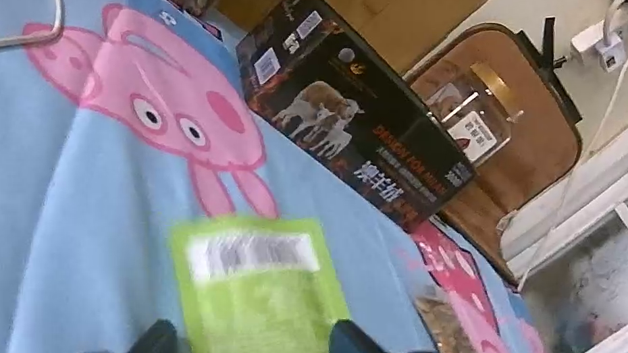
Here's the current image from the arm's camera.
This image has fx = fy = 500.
The black box measures 8.4cm across.
From one end to the other, the black box is roughly 21.1cm.
Looking through the camera, the black box is about 32.3cm away.
